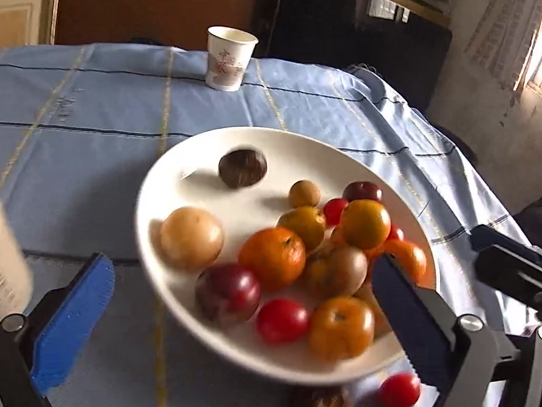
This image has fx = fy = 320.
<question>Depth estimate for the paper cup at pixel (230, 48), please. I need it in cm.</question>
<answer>42.4 cm, roughly.</answer>
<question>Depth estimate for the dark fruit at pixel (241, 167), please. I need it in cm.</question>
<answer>28.9 cm, roughly.</answer>
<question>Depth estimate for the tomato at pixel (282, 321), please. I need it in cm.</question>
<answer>17.2 cm, roughly.</answer>
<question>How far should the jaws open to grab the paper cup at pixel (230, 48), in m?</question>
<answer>That'd be about 0.060 m.</answer>
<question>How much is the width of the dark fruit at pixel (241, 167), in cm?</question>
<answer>Looks like 4.5 cm.</answer>
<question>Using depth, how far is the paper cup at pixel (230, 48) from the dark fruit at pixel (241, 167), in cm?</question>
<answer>Around 21.5 cm.</answer>
